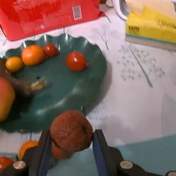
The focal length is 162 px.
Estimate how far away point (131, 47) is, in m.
0.32
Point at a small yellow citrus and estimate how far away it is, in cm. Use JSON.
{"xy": [14, 63], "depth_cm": 30.7}
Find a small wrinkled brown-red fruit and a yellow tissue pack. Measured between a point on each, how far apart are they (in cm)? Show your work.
Small wrinkled brown-red fruit: at (71, 131), depth: about 10.6 cm
Yellow tissue pack: at (155, 31), depth: about 28.3 cm
Difference across the image: about 22.7 cm
Depth difference = 28.3 - 10.6 = 17.7 cm
Total distance = sqrt(difference across the image^2 + depth difference^2) = sqrt(22.7^2 + 17.7^2) = 28.8 cm
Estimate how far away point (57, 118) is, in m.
0.12
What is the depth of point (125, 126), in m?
0.21
